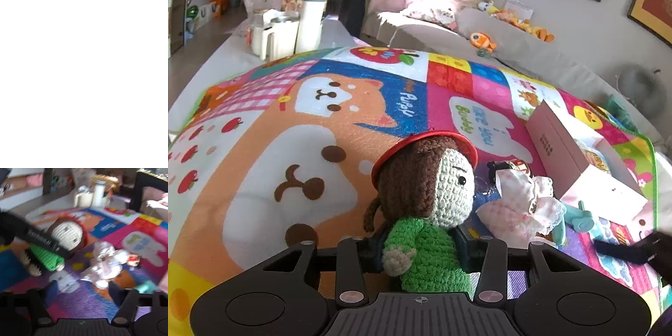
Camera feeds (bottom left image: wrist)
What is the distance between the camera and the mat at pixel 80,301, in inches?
around 7.3 in
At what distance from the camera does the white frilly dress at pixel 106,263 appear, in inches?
around 7.9 in
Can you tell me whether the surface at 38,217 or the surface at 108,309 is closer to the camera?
the surface at 108,309
